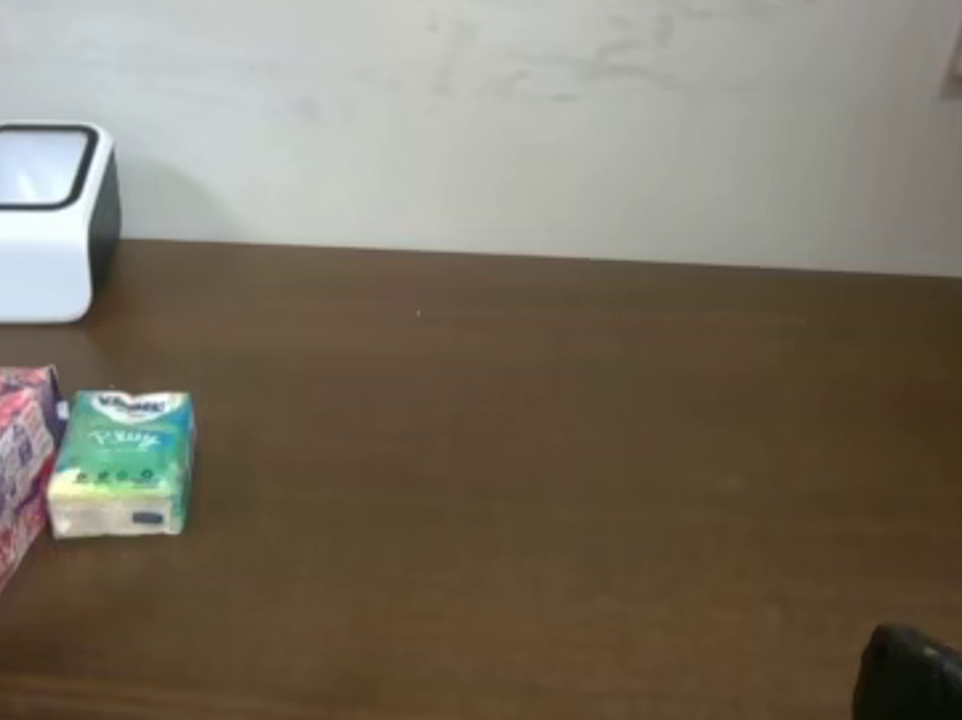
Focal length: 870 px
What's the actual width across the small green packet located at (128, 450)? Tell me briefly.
Close to 52 mm.
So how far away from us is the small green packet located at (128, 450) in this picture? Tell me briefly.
Roughly 360 mm.
